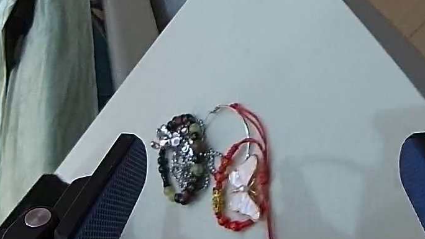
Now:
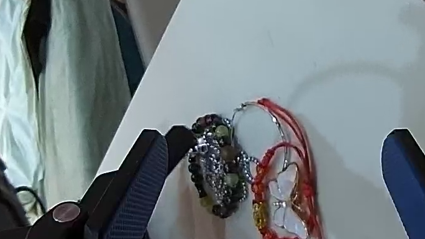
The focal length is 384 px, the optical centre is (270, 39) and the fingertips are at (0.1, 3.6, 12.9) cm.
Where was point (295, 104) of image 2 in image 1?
[261, 109]
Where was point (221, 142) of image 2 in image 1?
[193, 137]
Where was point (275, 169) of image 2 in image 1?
[237, 160]
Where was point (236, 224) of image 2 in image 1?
[194, 210]
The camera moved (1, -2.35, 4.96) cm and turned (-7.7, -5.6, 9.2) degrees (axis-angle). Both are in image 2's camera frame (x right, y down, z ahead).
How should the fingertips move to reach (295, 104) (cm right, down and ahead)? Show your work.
In image 1: (261, 109)
Lens distortion: small
Without the rotation = (261, 109) rotated by (7.7, 5.6, -9.2) degrees = (305, 55)
Disparity in y = 55 - 104 = -49 px
Pixels from centre = 55 - 39 = 16 px
Depth = (focal length * move down - pixels from centre * move ahead) / disparity = (384 * (-2.35) - 16 * 4.96) / (-49) = (-902.4 - 79.36) / (-49) = -981.76 / (-49) = 20.0 cm
Right of the camera = (x - centre x) * depth / focal length = (295 - 270) * 20.0 / 384 = 1.3 cm
Down from the camera = (y - centre y) * depth / focal length = (104 - 39) * 20.0 / 384 = 3.4 cm
Offset = (right, down, depth) - fingertips = (1.3, 3.4, 20.0) - (0.1, 3.6, 12.9) = (1.2, -0.2, 7.1) cm
Between the fingers? no
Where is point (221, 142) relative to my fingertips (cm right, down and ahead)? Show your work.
In image 1: (193, 137)
Lens distortion: small
Without the rotation = (193, 137) rotated by (7.7, 5.6, -9.2) degrees = (245, 90)
Disparity in y = 90 - 142 = -52 px
Pixels from centre = 90 - 39 = 51 px
Depth = (focal length * move down - pixels from centre * move ahead) / disparity = (384 * (-2.35) - 51 * 4.96) / (-52) = (-902.4 - 252.96) / (-52) = -1155.36 / (-52) = 22.2 cm
Right of the camera ~ -2.9 cm
Down from the camera ~ 6.2 cm
Offset = (right, down, depth) - fingertips = (-2.9, 6.2, 22.2) - (0.1, 3.6, 12.9) = (-3.0, 2.6, 9.3) cm
Between the fingers? no
